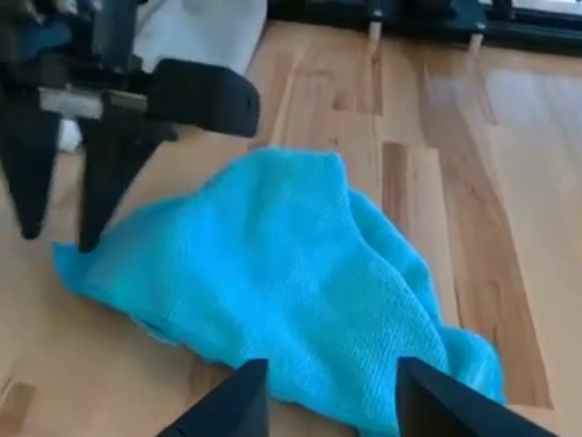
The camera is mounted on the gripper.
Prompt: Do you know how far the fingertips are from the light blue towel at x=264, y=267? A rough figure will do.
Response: about 15 cm

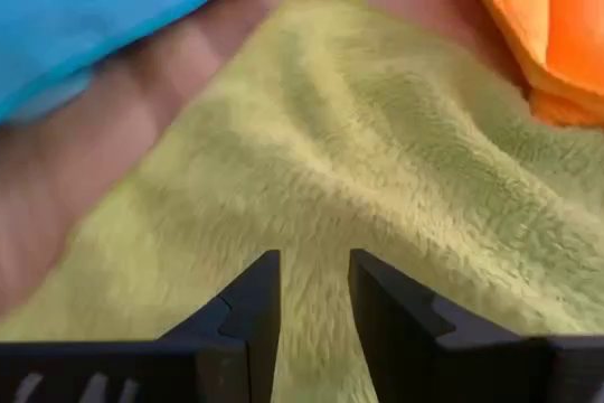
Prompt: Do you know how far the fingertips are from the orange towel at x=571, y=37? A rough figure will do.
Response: about 16 cm

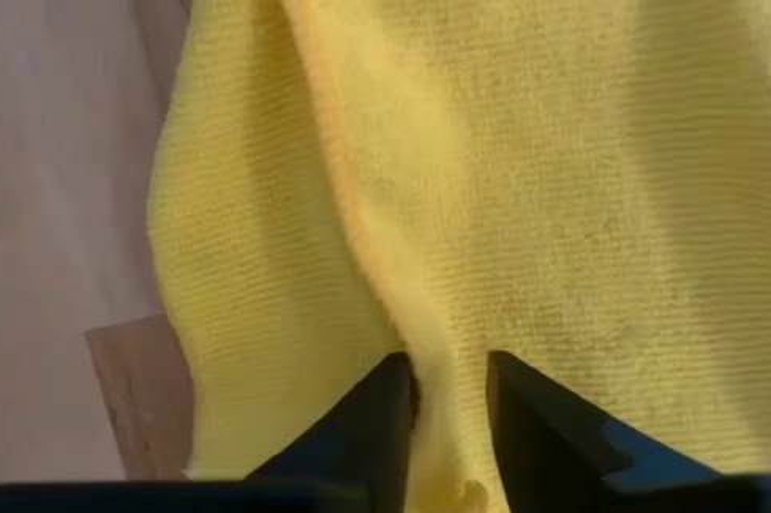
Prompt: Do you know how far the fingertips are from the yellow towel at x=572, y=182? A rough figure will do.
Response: about 5 cm

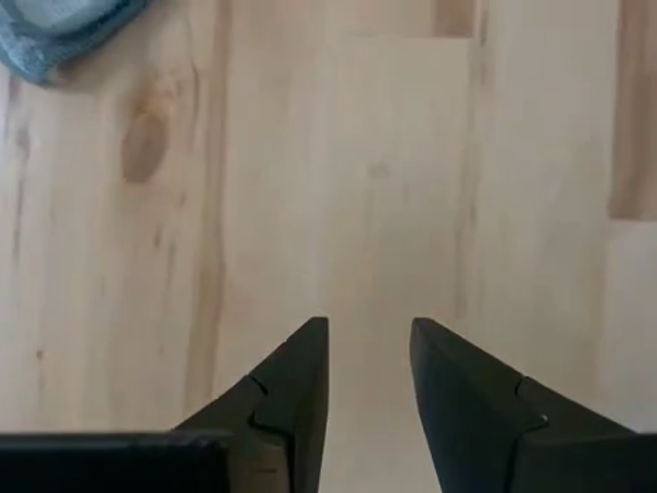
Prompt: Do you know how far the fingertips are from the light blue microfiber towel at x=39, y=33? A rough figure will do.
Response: about 16 cm

